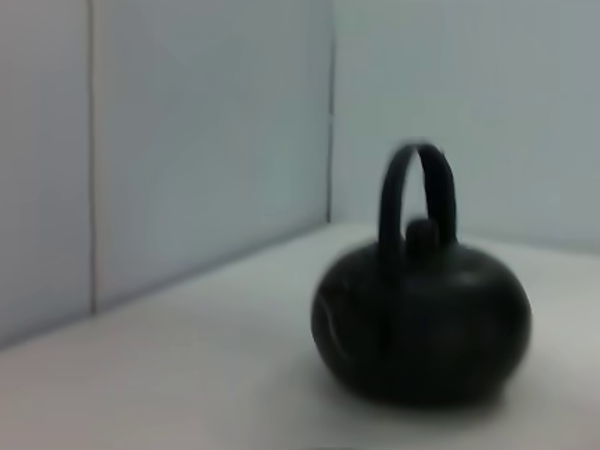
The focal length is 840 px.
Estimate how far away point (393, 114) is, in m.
0.96
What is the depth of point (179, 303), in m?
0.70
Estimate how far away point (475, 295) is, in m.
0.48
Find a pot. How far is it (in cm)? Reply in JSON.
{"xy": [422, 322], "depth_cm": 46.9}
